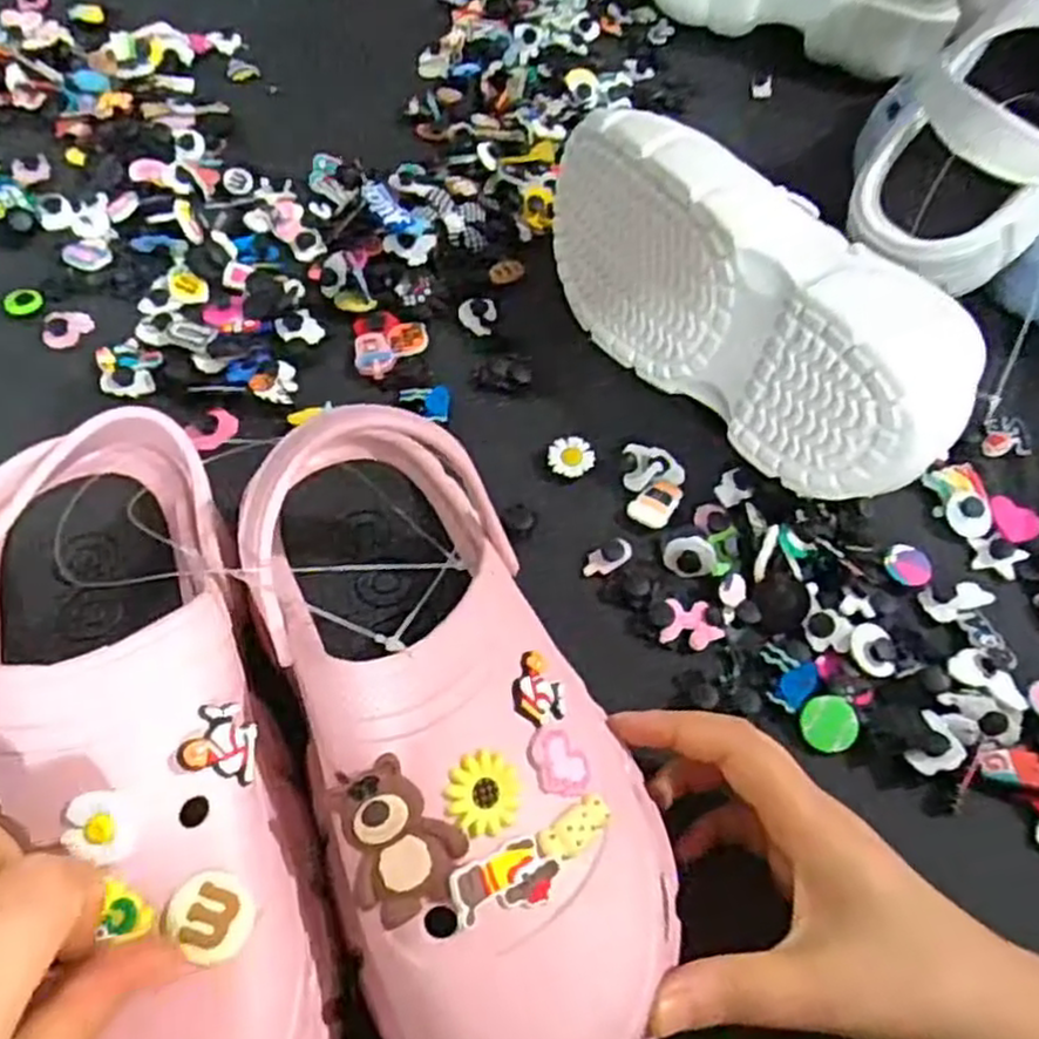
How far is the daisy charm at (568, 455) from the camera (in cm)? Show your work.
Opposite edges: (546, 457), (596, 457)
True size ≈ 2.6 cm
Apparent size = 596 − 546 = 50 px
Focal length ≈ 820 px
Distance = focal length × true size / apparent size = 820 × 2.6 / 50 = 42.6 cm
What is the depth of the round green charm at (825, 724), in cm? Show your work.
Opposite edges: (798, 724), (860, 724)
True size ≈ 2.7 cm
Apparent size = 860 − 798 = 62 px
Distance = focal length × true size / apparent size = 820 × 2.7 / 62 = 35.7 cm
